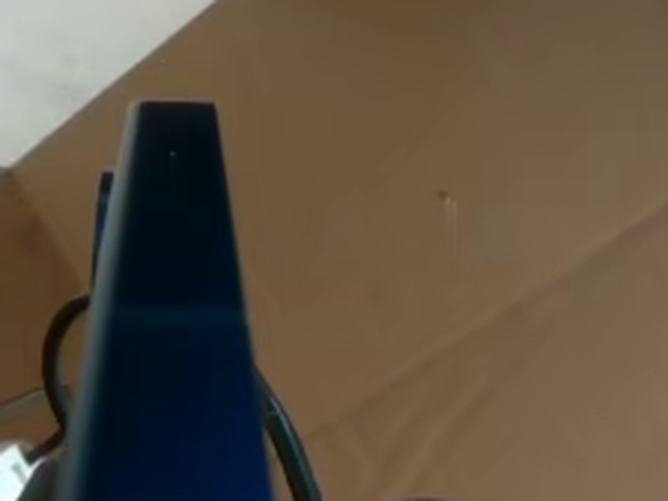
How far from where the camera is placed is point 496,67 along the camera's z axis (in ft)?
3.01

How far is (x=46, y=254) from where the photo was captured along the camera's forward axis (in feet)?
3.23

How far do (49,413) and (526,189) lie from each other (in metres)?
0.46

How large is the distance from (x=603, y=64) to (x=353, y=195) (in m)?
0.25

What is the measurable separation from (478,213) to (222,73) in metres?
0.29

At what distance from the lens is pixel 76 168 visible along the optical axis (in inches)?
40.19

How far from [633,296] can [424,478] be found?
242 millimetres

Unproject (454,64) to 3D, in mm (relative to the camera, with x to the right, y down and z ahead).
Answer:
(109, -174, 927)

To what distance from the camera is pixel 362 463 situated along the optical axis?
939 mm

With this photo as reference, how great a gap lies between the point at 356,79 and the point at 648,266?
305 mm

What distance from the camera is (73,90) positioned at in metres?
0.95

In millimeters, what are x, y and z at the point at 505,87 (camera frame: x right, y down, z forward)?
(151, -149, 917)

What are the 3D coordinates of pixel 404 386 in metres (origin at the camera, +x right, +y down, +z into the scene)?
(0.059, 0.123, 0.932)

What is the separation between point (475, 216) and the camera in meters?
0.92

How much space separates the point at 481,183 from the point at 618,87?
141 mm

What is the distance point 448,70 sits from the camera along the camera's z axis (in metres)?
0.93

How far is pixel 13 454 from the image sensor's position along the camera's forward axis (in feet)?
1.94

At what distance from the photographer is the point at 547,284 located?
35.75 inches
